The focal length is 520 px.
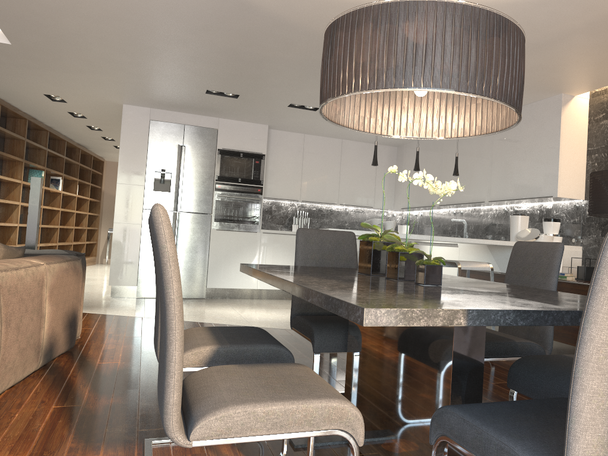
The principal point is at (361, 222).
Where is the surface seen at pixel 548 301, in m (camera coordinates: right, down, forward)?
(0.55, 0.23, 1.55)

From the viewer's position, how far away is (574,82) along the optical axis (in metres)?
4.84

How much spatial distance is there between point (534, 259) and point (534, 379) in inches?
35.6

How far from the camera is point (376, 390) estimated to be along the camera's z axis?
6.92 ft

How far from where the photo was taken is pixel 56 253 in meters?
3.82

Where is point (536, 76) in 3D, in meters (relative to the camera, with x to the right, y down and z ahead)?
(1.59, -1.32, 4.74)

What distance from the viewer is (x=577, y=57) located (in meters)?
4.22

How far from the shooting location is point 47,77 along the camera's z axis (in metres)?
5.75

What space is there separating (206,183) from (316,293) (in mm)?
6104

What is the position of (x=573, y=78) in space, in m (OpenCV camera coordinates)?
(1.91, -1.30, 4.71)

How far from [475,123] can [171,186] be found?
18.7 feet

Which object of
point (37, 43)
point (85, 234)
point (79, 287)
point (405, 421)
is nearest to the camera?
point (405, 421)

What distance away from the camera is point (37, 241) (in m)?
4.32

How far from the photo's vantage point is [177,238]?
23.2 ft

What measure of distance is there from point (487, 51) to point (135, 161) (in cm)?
609

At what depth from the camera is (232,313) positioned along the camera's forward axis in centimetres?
595

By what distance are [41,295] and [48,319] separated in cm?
23

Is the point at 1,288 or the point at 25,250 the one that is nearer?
the point at 1,288

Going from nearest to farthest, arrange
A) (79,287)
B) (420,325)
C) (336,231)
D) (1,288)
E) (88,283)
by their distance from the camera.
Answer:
(420,325) < (1,288) < (336,231) < (79,287) < (88,283)

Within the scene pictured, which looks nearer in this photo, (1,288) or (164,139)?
(1,288)

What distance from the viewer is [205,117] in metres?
7.16

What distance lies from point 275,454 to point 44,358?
1.84m

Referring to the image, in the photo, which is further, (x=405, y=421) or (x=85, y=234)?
(x=85, y=234)
